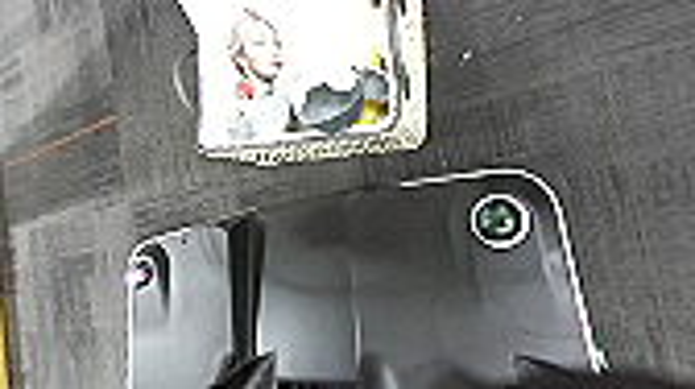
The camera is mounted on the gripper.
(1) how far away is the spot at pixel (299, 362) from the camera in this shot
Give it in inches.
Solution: Approx. 18.7 inches.
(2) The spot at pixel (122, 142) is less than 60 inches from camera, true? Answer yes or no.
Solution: Yes.
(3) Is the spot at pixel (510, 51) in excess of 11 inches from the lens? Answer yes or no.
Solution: Yes.
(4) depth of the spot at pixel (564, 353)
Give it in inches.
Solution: Approx. 13.0 inches.
